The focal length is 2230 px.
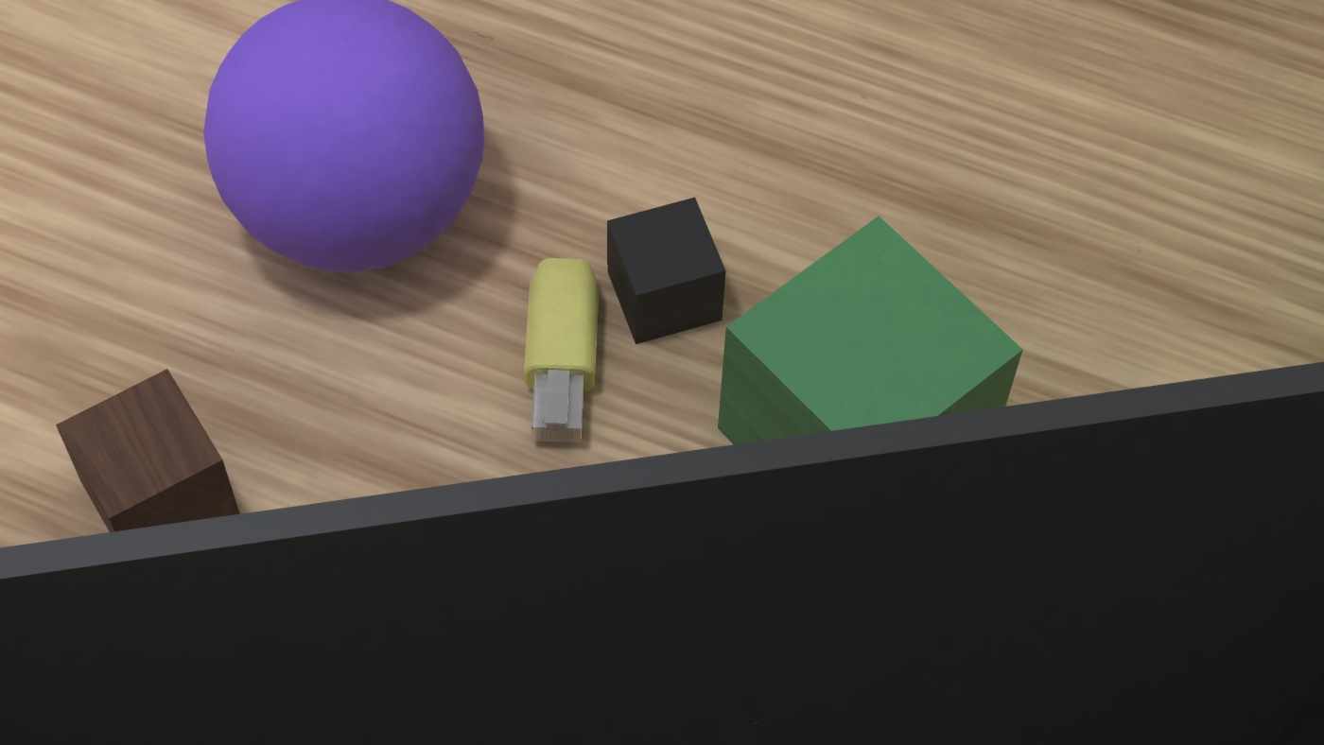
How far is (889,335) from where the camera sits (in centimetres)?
49.6

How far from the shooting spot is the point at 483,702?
39.8 cm

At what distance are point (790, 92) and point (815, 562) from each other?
24.2 cm

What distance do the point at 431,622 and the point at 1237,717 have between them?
0.196m

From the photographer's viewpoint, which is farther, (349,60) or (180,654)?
(349,60)

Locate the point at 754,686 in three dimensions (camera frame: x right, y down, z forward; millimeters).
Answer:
(17, 58, 414)

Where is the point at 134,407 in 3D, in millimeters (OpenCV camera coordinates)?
(-119, 8, 505)

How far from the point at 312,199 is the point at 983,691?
0.624 ft

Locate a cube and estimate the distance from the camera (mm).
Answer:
(861,346), 495 mm

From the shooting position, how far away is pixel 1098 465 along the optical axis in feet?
1.172

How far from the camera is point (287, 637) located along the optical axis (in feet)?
1.185

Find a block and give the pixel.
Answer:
[148,459]

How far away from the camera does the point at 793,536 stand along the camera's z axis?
36.1 centimetres

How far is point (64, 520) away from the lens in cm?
52.1

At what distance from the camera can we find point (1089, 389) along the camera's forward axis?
544 mm

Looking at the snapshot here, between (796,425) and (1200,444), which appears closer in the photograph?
(1200,444)

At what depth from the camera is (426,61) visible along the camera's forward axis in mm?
517

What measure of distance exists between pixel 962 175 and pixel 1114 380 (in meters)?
0.069

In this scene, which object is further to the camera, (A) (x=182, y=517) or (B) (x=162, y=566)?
(A) (x=182, y=517)
